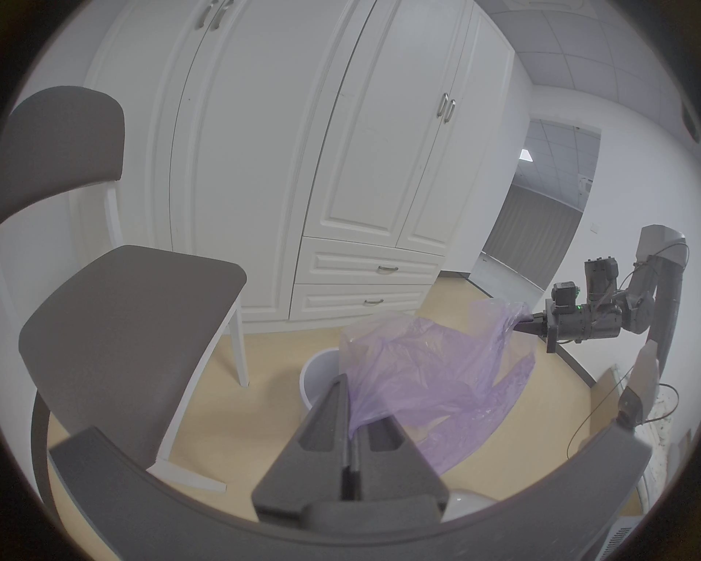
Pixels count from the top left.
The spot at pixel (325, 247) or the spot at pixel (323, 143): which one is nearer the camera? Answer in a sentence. The closer one is the spot at pixel (323, 143).
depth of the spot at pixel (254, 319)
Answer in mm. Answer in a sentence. It's about 691mm away.
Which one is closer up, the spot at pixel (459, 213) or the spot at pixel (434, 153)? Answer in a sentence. That's the spot at pixel (434, 153).
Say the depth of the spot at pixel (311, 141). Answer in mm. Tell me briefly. Roughly 442mm from the viewpoint.
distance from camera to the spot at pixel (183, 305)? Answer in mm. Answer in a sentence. Its depth is about 224mm.
